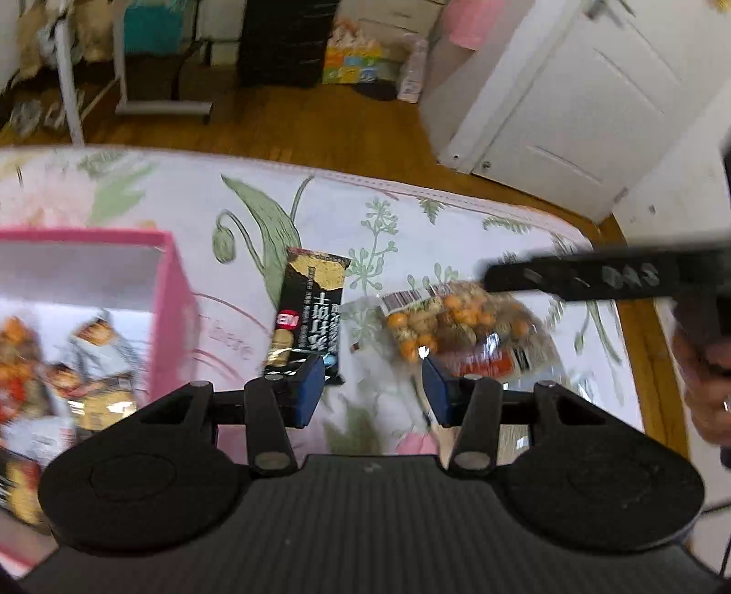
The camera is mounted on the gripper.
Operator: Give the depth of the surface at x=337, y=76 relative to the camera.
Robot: 1.364 meters.
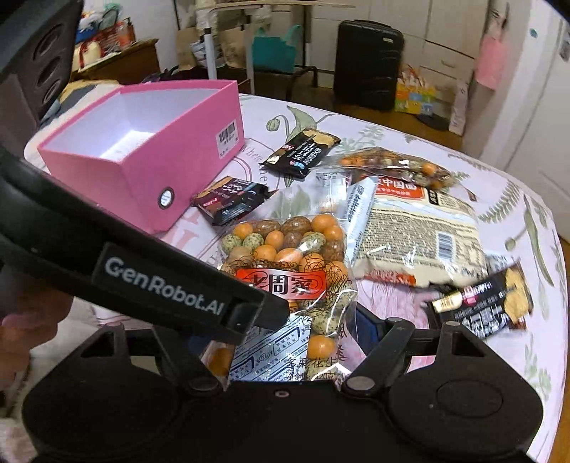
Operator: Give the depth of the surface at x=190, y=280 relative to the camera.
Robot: 0.071 meters.
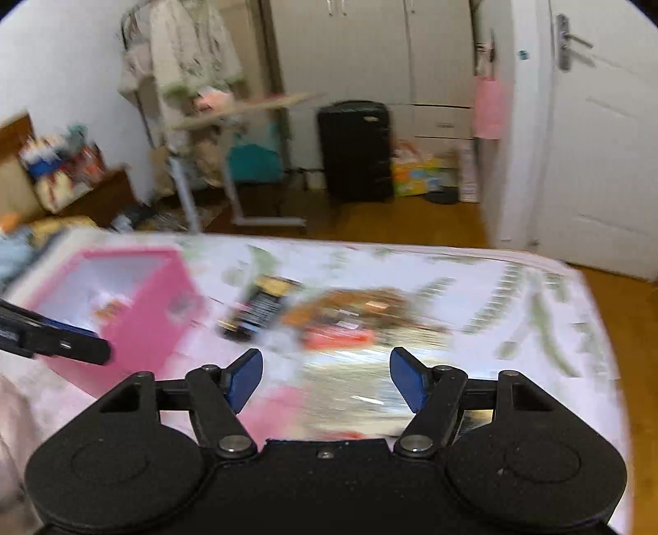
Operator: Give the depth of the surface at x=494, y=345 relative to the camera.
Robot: 0.316 meters.
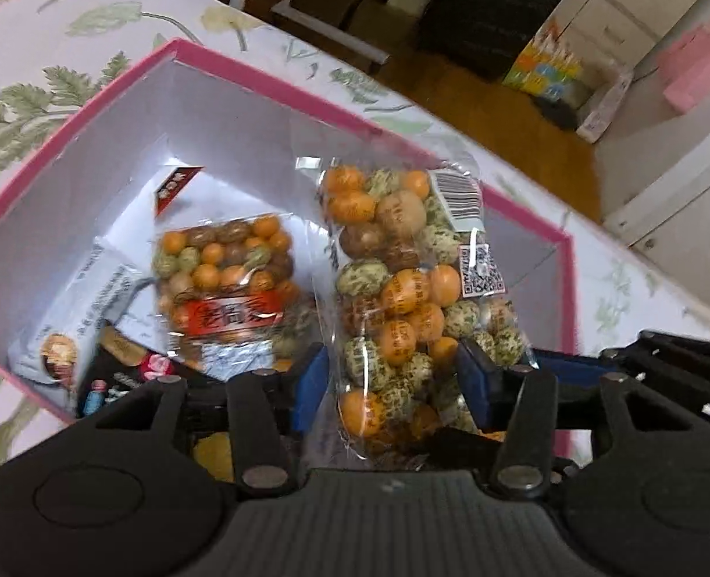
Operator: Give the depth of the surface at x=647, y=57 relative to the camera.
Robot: 1.274 meters.
